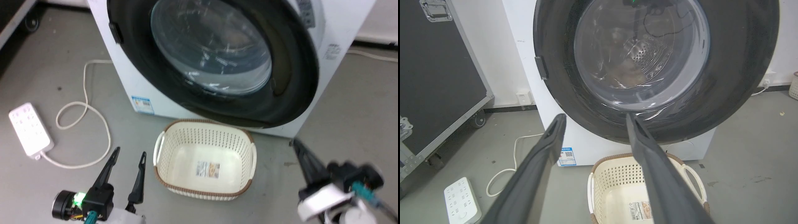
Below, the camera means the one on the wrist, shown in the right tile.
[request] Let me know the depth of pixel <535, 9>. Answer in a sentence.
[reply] From where the picture was taken, pixel <535, 9> is about 33.3 cm away.
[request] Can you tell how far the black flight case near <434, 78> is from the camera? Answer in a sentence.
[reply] The black flight case near <434, 78> appears at a camera distance of 70.6 cm.
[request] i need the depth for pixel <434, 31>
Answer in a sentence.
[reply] Seen from the camera, pixel <434, 31> lies at a depth of 70.2 cm.
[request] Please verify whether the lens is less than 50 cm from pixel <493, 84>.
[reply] Nope.
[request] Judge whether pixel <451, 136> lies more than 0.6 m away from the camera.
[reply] Yep.
